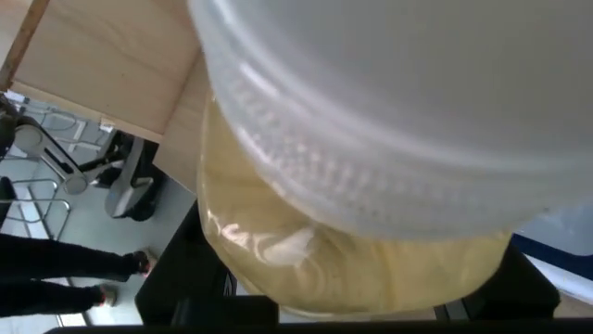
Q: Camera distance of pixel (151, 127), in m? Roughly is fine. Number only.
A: 0.62
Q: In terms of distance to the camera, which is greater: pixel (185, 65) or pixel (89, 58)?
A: pixel (185, 65)
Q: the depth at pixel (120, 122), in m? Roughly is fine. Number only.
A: 0.58
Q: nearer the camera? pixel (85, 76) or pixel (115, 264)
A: pixel (85, 76)
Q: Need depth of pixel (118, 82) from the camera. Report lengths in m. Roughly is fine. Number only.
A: 0.55
